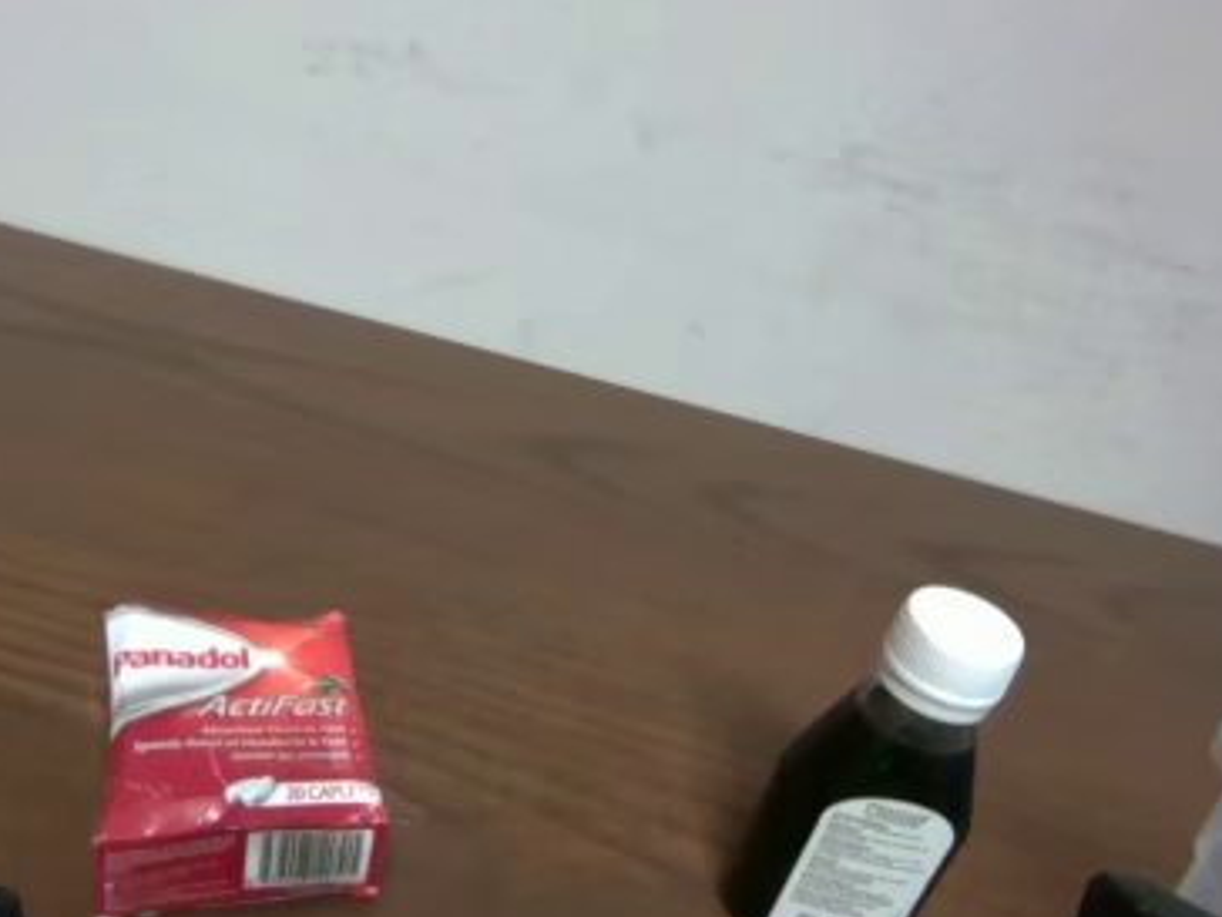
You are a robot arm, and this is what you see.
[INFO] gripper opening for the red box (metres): 0.065
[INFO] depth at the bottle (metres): 0.276
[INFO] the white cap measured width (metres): 0.030
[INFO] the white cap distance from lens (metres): 0.255
